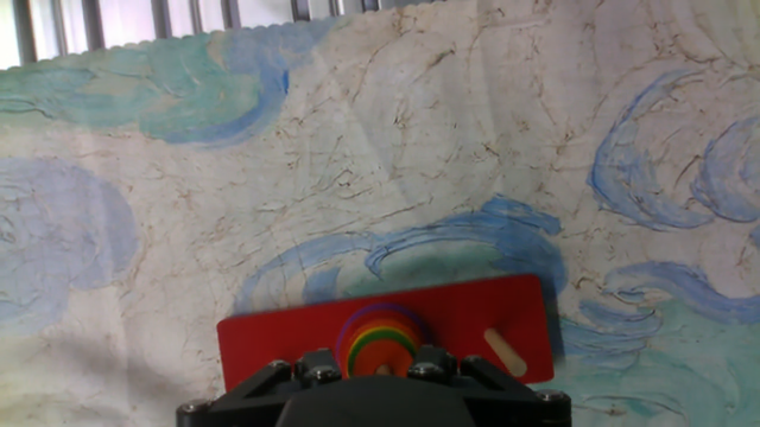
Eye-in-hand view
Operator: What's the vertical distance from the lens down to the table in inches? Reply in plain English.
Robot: It's 11.9 inches up.
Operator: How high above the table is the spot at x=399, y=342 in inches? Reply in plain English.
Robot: It's 2.7 inches up.
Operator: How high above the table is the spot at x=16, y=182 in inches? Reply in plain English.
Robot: It's 0.0 inches up.
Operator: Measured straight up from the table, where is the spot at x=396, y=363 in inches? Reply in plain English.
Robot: Its height is 2.8 inches.
